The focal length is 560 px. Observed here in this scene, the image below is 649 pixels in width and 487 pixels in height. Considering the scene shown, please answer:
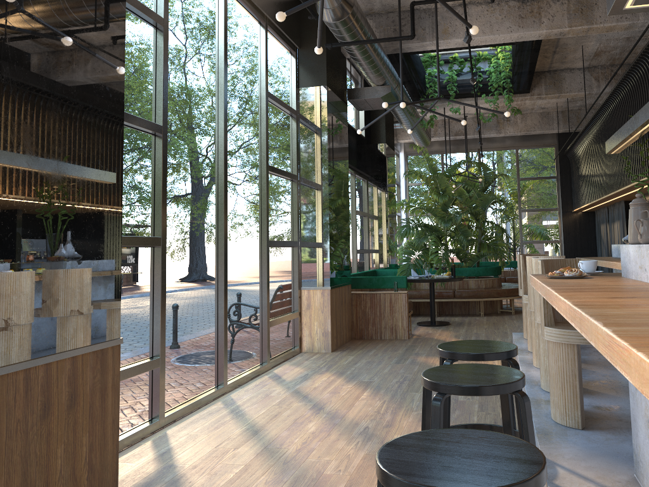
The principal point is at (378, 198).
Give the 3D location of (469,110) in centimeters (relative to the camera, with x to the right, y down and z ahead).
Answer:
(215, -209, 1328)

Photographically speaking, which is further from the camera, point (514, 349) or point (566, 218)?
point (566, 218)

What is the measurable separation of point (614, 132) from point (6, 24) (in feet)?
28.5

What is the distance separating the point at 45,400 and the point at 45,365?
151mm

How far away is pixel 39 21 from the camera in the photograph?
253cm

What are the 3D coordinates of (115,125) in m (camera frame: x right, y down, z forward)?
(-1.41, -0.39, 3.01)

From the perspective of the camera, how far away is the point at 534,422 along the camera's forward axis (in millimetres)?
3404

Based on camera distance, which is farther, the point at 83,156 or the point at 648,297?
the point at 83,156

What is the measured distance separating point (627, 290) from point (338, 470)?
201 centimetres

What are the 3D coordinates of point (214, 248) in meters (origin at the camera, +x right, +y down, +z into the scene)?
(-1.43, 0.44, 4.93)

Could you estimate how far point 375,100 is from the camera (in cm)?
804

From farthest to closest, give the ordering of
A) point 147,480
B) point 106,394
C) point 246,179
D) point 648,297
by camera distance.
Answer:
point 246,179
point 147,480
point 106,394
point 648,297

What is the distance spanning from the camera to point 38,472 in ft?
7.92

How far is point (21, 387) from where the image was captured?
235 cm

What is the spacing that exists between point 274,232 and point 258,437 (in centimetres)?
290

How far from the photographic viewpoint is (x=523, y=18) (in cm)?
736

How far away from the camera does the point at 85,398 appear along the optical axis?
106 inches

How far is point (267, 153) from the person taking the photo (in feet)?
19.8

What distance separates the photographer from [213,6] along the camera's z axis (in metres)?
5.11

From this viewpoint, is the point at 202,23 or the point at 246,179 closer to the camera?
the point at 202,23

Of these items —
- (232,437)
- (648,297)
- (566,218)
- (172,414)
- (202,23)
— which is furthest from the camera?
(566,218)

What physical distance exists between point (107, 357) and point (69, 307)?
39 cm

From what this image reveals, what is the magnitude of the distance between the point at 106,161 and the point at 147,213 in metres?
1.12
